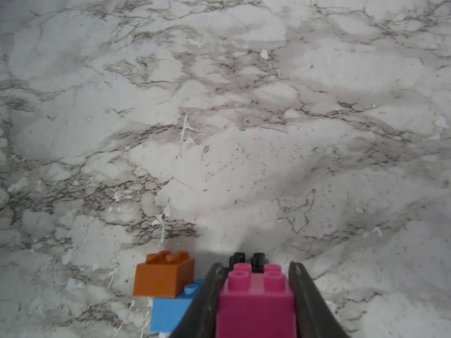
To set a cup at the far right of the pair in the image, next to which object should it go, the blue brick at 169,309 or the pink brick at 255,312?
the pink brick
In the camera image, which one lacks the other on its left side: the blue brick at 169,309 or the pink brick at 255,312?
the blue brick
